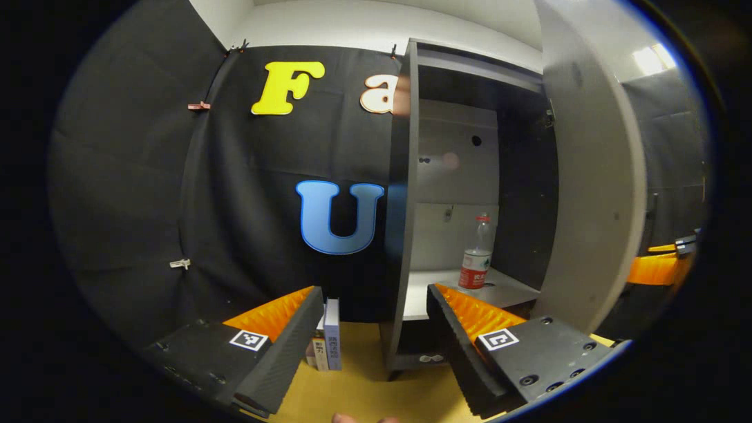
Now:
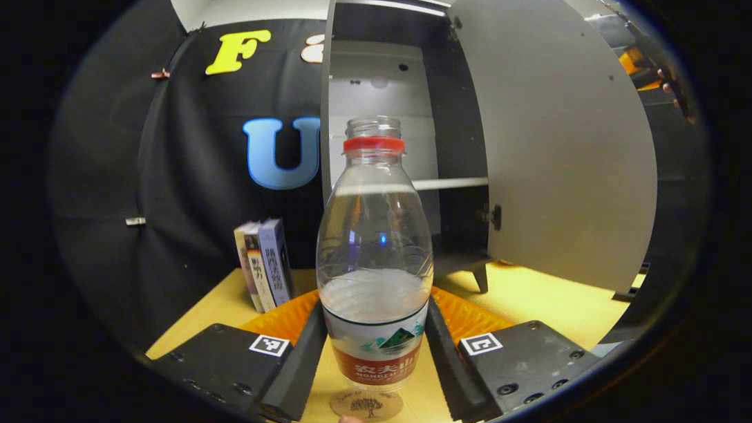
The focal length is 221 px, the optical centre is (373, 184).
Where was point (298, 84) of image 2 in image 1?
[356, 141]
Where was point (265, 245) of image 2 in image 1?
[329, 335]
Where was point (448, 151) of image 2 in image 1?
[505, 243]
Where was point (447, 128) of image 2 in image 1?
[510, 221]
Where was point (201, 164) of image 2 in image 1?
[250, 218]
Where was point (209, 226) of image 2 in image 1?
[258, 277]
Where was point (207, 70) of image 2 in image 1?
[252, 109]
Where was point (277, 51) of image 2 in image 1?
[333, 93]
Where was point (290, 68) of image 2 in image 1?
[348, 117]
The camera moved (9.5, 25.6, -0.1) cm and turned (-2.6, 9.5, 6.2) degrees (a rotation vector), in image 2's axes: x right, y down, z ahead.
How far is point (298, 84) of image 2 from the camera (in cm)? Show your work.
In image 1: (356, 141)
Lens distortion: too large to triangulate
Estimated depth ~ 77.5 cm
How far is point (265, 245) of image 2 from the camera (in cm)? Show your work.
In image 1: (329, 335)
Lens distortion: too large to triangulate
Estimated depth ~ 39.6 cm
